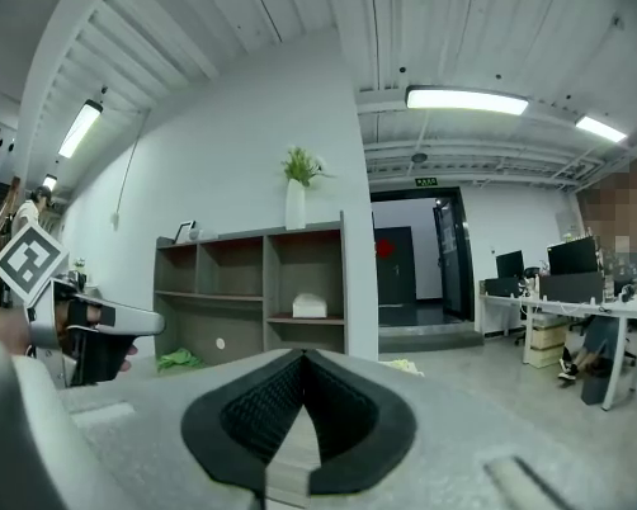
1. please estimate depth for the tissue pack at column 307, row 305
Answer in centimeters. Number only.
55
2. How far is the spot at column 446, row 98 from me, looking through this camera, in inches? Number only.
43
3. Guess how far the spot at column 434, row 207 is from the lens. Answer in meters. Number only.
3.51
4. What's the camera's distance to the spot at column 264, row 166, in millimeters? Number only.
807
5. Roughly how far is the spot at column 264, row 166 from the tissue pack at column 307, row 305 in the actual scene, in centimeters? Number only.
64
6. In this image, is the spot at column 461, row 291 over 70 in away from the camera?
yep
